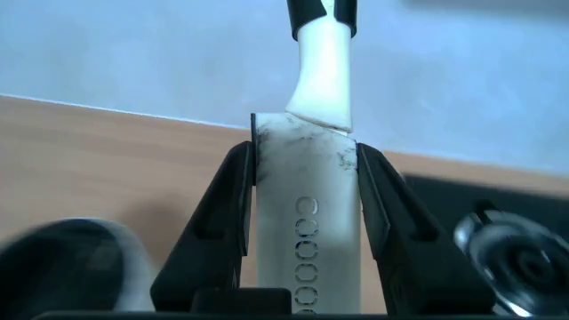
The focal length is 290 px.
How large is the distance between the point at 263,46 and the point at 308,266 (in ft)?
1.600

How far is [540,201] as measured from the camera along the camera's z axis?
0.570 meters

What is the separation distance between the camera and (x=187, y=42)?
1.842ft

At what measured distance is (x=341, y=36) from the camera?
0.131 meters

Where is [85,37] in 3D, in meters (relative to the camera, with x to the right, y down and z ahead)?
(-0.410, -0.256, 0.603)

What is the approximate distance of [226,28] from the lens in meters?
0.527

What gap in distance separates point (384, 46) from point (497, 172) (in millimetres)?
383

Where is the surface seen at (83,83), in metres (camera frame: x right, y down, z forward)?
(-0.478, -0.185, 0.693)

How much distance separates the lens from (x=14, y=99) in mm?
789

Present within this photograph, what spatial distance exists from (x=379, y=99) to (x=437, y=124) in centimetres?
13.1

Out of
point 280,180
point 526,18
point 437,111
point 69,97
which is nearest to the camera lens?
point 280,180

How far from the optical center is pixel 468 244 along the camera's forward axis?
508mm

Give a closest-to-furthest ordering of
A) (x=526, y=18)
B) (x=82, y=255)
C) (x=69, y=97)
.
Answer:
1. (x=82, y=255)
2. (x=526, y=18)
3. (x=69, y=97)

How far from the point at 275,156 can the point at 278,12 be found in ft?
1.456

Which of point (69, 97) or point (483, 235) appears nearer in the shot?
point (483, 235)

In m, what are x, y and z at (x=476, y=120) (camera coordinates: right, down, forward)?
(0.375, -0.076, 0.551)

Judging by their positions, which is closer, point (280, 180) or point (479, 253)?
point (280, 180)

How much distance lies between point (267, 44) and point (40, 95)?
648 millimetres

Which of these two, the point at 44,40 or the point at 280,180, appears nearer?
the point at 280,180

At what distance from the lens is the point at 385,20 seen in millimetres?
462

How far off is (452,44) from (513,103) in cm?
17.1

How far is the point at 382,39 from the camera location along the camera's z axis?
1.586 feet

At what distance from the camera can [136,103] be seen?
0.701 metres
